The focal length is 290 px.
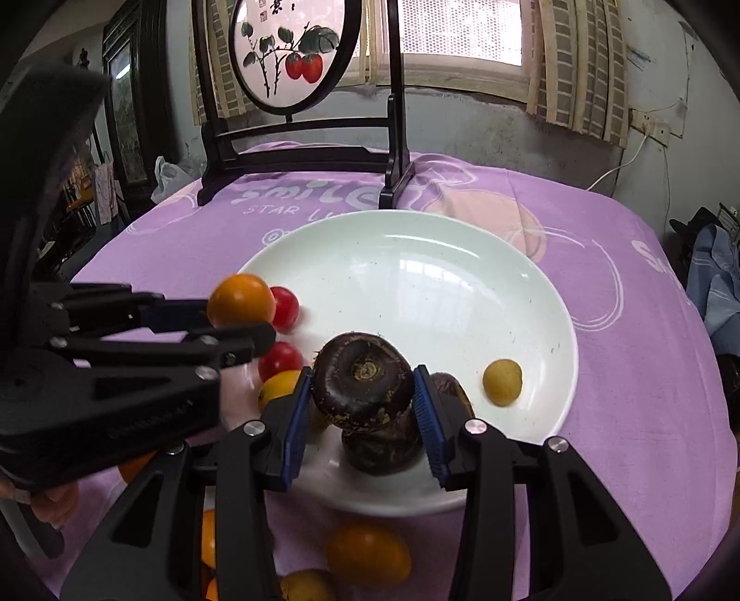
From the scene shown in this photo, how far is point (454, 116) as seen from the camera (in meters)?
0.770

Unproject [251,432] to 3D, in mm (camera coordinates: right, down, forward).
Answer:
(-34, 39, 74)

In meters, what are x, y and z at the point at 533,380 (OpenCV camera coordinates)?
(0.109, 0.052, 0.159)

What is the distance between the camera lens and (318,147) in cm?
38.7

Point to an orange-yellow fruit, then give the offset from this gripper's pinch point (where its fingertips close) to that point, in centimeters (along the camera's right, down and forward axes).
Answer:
[276, 387], offset (-4.5, 0.5, 0.1)

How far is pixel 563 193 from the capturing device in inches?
13.65

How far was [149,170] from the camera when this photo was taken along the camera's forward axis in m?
1.047

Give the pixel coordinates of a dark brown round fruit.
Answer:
[362,376]

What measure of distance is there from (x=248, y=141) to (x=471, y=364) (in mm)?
1300

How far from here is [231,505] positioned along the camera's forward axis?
0.046 m

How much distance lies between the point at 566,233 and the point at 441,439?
316 millimetres

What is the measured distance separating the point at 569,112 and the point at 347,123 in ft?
1.986

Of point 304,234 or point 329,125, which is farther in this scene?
point 329,125

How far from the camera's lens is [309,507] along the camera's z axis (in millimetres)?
123

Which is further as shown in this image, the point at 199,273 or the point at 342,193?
the point at 342,193

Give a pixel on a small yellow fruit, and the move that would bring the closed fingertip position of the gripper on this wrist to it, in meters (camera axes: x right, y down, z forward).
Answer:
(502, 382), offset (0.077, 0.010, 0.018)

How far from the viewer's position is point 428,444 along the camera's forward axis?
86mm

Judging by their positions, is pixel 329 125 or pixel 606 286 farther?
pixel 329 125

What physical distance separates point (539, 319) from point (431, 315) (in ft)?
0.283

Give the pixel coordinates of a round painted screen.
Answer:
(295, 51)

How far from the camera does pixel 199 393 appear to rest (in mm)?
66
